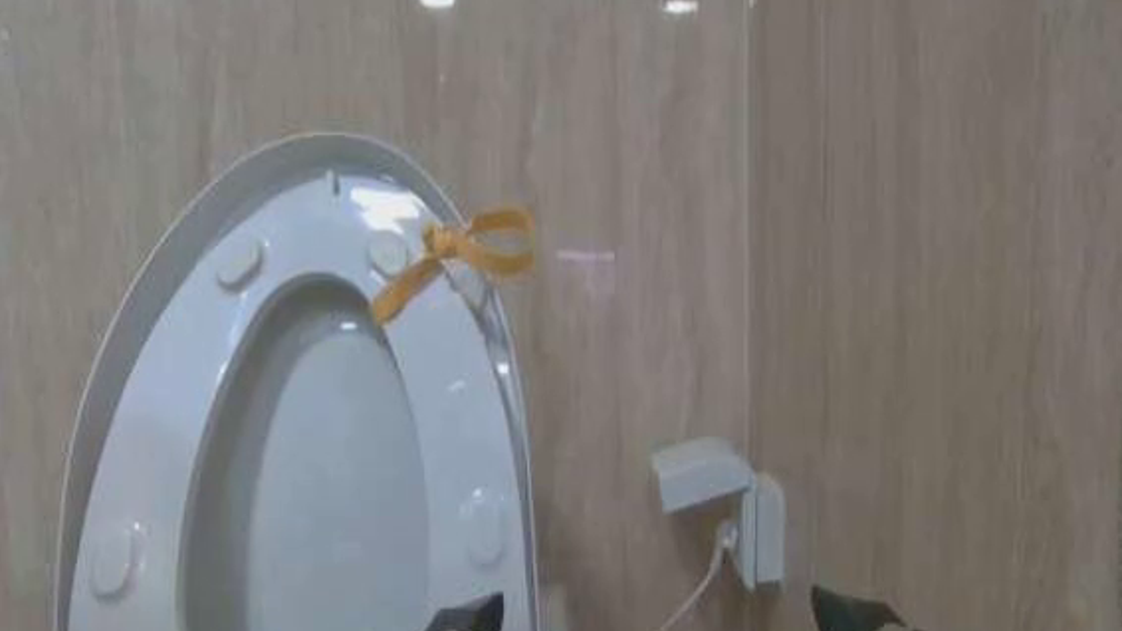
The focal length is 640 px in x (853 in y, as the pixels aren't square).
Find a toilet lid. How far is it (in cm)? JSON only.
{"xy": [298, 475], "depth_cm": 59.4}
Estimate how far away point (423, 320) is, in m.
0.568
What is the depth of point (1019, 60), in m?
0.377
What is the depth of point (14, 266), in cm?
78.2
